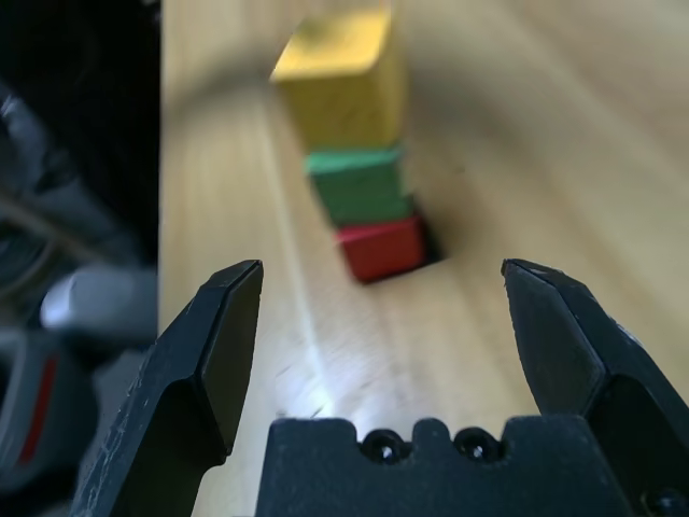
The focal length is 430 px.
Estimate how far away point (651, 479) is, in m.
0.07
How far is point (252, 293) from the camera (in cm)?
11.6
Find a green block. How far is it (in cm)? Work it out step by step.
Location: (357, 183)
Edges: (315, 190), (401, 183)
Apparent span = sqrt((401 - 315)^2 + (190 - 183)^2) = 86 px
Physical span: about 3.7 cm
Depth = focal length * physical span / apparent span = 430 * 3.7 / 86 = 18.5 cm
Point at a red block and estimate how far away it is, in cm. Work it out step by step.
Location: (381, 250)
Edges: (345, 256), (422, 244)
Apparent span = sqrt((422 - 345)^2 + (256 - 244)^2) = 78 px
Physical span: about 4.0 cm
Depth = focal length * physical span / apparent span = 430 * 4.0 / 78 = 22.1 cm
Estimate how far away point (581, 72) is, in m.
0.30
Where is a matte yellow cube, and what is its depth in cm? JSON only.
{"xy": [340, 78], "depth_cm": 15.2}
